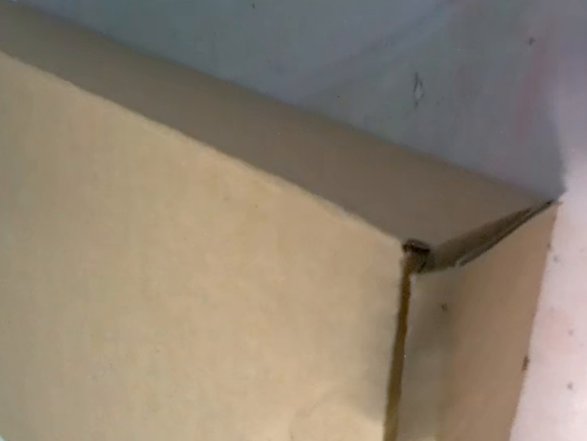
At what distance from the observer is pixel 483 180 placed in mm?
135

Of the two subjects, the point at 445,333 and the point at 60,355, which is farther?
the point at 60,355

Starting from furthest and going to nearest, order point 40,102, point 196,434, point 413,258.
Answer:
point 40,102 → point 196,434 → point 413,258

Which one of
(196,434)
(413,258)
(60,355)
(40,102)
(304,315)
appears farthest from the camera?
(60,355)

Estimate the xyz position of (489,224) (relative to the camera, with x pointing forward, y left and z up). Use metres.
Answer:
(0.109, -0.040, -0.001)

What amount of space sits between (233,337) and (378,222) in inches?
2.19

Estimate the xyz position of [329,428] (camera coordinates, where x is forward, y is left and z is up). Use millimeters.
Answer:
(124, -9, -41)

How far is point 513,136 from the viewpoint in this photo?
0.427 ft

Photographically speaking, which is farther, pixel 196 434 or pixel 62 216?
pixel 62 216

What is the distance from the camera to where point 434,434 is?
108mm

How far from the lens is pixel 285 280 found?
4.91 inches

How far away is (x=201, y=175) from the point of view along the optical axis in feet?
0.457

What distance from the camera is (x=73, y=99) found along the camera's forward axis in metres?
0.175

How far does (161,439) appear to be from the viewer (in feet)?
0.609

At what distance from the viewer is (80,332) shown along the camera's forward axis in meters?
0.210

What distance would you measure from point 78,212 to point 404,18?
0.350ft

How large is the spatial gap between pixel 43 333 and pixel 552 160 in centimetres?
18.3

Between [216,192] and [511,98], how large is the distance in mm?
72

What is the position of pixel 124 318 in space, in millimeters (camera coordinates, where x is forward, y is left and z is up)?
(184, 43, -25)

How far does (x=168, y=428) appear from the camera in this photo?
0.181 metres

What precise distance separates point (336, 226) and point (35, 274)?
0.475ft

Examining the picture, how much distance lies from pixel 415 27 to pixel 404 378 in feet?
0.288

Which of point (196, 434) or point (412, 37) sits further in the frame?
point (196, 434)
